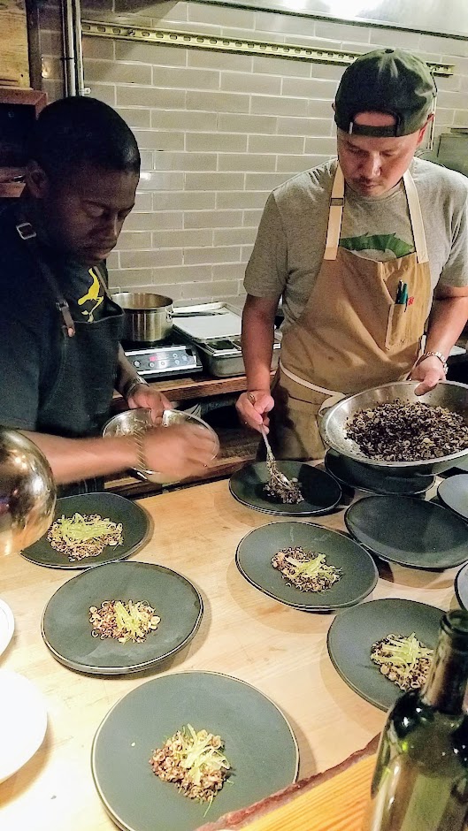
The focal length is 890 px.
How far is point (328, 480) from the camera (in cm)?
171.5
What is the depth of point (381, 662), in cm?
128.3
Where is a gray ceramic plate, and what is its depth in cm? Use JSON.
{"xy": [119, 587], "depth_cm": 138.6}
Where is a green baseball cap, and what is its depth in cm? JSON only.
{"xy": [386, 93], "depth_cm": 164.2}
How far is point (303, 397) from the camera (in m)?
2.043
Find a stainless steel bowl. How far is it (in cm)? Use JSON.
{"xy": [144, 423], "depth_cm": 175.3}
